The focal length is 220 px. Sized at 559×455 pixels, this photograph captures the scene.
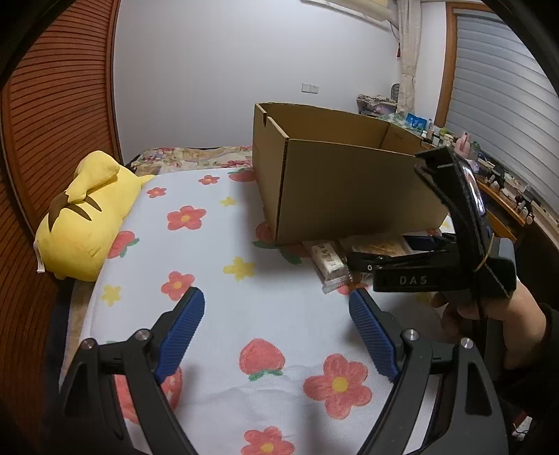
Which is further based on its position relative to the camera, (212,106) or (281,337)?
(212,106)

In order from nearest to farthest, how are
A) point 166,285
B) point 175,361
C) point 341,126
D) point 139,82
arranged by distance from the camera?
point 175,361
point 166,285
point 341,126
point 139,82

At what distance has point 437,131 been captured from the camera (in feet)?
4.384

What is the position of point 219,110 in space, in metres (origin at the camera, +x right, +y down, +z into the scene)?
(-0.537, -1.127, 1.705)

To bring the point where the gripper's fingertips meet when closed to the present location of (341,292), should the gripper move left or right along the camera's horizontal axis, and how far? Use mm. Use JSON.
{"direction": "right", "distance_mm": 63}

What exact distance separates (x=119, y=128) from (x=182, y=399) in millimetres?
2317

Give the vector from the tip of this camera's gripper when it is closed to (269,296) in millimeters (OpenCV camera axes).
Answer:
(-7, 25, 63)

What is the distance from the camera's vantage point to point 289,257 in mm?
232

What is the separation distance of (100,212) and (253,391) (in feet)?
1.667

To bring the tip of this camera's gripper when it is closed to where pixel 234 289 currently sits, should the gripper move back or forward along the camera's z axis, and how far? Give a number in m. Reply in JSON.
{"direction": "forward", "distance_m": 0.064}

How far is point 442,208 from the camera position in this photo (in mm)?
269

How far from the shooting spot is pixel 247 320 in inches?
6.79

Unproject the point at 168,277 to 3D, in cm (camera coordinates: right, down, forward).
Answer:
(-11.2, 4.5, 19.5)

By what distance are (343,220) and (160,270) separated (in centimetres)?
20.8

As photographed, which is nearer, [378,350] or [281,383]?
[378,350]

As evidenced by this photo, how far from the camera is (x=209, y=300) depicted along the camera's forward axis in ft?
0.597

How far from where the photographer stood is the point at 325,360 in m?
0.148

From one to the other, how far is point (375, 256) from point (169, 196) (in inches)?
11.73

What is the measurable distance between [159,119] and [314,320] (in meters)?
2.141

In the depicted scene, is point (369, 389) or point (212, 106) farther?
point (212, 106)

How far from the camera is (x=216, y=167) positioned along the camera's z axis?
3.485 feet

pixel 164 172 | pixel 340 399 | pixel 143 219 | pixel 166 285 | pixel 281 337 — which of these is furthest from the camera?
pixel 164 172

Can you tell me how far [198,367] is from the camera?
13.4 cm

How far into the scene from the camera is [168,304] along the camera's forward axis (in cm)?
17.1

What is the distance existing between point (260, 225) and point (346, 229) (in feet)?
0.347

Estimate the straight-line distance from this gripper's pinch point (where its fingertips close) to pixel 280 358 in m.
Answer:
0.067

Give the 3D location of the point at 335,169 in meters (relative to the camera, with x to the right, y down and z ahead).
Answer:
(0.053, -0.058, 0.187)
